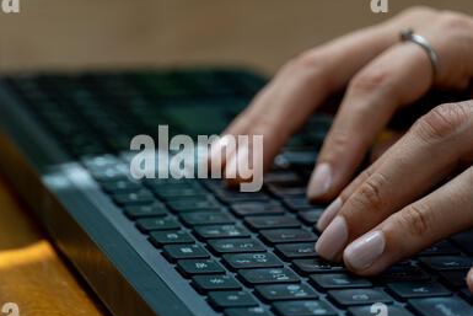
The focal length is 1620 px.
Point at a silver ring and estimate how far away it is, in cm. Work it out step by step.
Pixel: (424, 46)
Edges: (407, 28), (437, 71)
Span in the image = √((437 − 407)² + (71 − 28)²) = 52 px
True span ≈ 2.0 cm
Distance from the camera = focal length × true span ÷ span in the image = 1620 × 2.0 ÷ 52 = 62.3 cm
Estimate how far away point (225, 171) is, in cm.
56.6
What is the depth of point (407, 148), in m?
0.511
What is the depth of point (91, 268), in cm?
49.5
